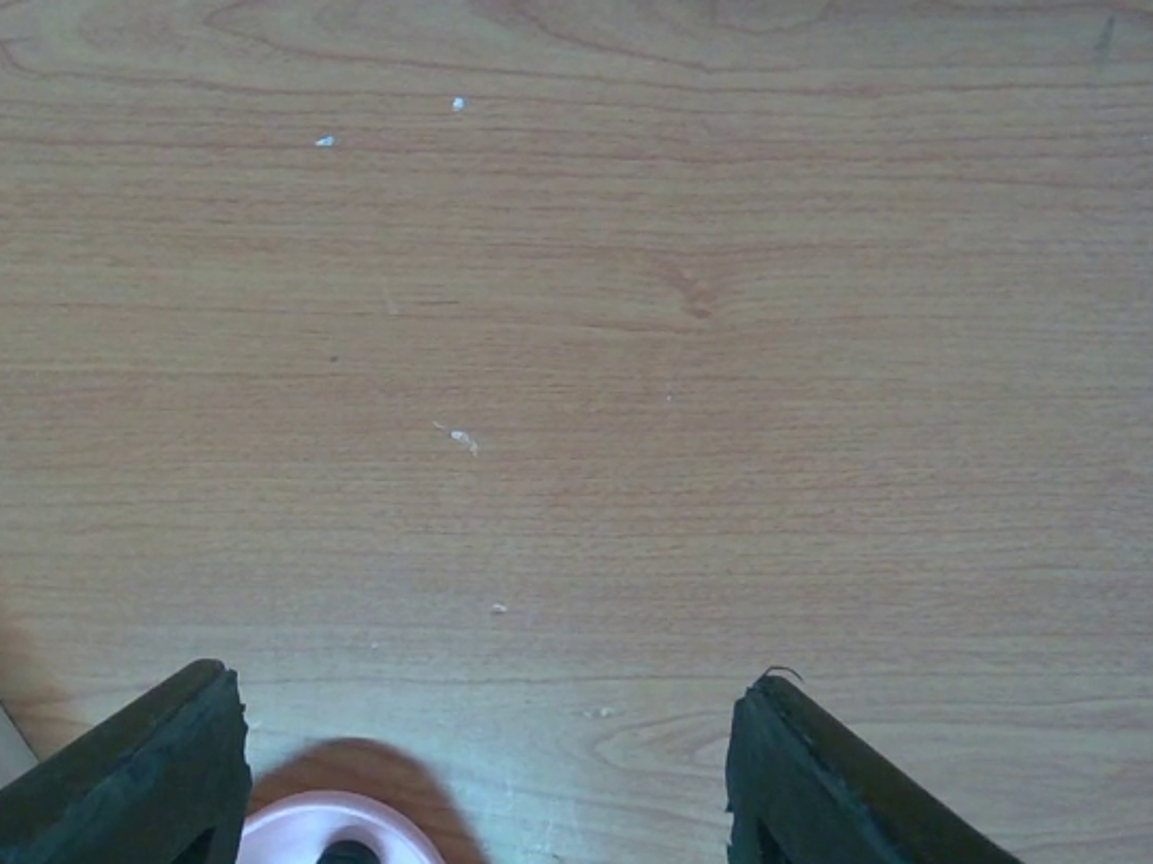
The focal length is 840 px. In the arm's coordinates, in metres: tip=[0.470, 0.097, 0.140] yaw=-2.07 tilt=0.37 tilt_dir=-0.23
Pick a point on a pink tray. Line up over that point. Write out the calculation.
Pink tray: pixel (285, 837)
Where the gripper would land: (547, 507)
Gap right in the picture ≈ -0.073 m
Gap up in the picture ≈ -0.097 m
Picture right, in the arm's axes = (cos(yaw), sin(yaw)) = (cos(-2.07), sin(-2.07)) = (-0.479, -0.878)
Picture up, in the arm's axes = (-sin(yaw), cos(yaw)) = (0.878, -0.479)
Move = gap right × picture right + gap up × picture up = -0.073 × (-0.479, -0.878) + (-0.097) × (0.878, -0.479) = (-0.050, 0.111) m
Target = tip + move = (0.470, 0.097) + (-0.050, 0.111) = (0.420, 0.208) m
Length of the move = √((-0.050)² + 0.111²) = 0.122 m
Lined up to begin with (within 0.02 m)? 0.122 ≥ 0.02, so no
